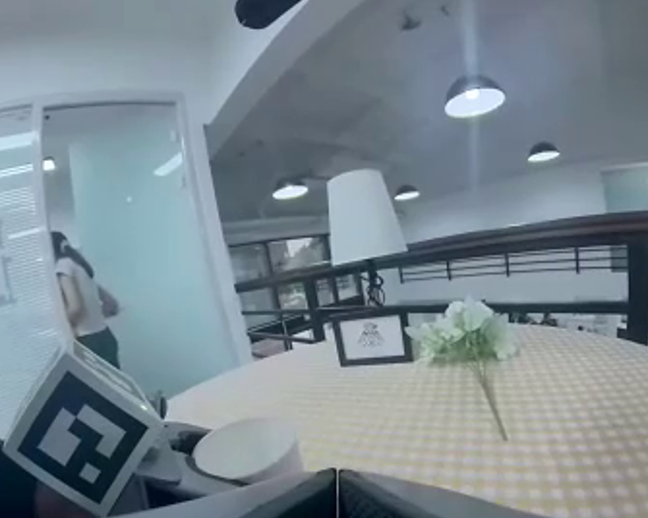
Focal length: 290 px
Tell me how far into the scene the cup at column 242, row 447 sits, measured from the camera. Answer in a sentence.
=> The camera is 0.6ft from the cup at column 242, row 447.
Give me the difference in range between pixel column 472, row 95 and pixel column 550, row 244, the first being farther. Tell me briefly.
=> Something like 4.8ft.
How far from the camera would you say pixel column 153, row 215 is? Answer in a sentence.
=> It's about 6.0ft away.
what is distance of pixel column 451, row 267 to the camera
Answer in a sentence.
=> It's roughly 19.2ft from the lens.
